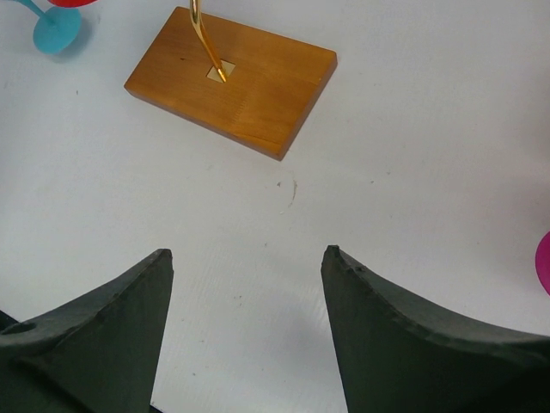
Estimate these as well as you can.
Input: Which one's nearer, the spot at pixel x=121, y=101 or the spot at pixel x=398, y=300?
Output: spot at pixel x=398, y=300
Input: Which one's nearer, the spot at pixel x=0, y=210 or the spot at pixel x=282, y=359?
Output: spot at pixel x=282, y=359
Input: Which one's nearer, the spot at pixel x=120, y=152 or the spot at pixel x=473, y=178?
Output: spot at pixel x=473, y=178
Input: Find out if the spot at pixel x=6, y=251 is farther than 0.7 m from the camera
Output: no
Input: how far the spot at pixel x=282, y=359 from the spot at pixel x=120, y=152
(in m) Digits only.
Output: 0.287
